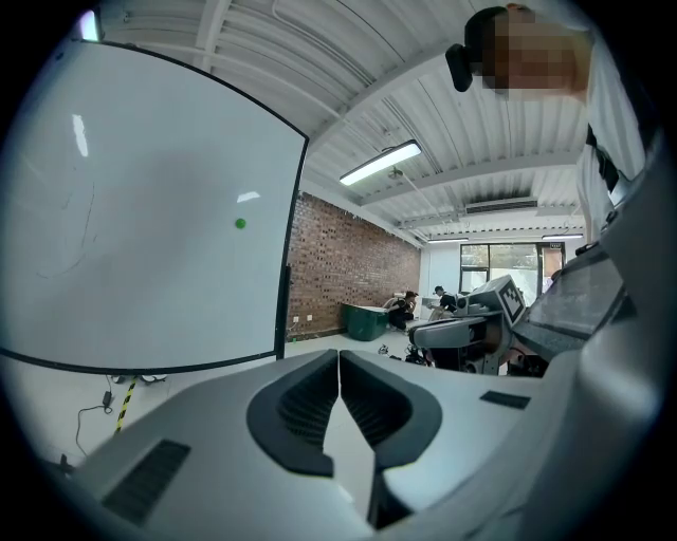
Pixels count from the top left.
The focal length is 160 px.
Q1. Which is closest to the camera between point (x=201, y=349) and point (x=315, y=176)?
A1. point (x=201, y=349)

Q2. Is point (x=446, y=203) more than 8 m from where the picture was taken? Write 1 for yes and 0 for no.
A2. 0

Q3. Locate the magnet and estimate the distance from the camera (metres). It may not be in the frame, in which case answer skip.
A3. (x=240, y=222), 0.46 m

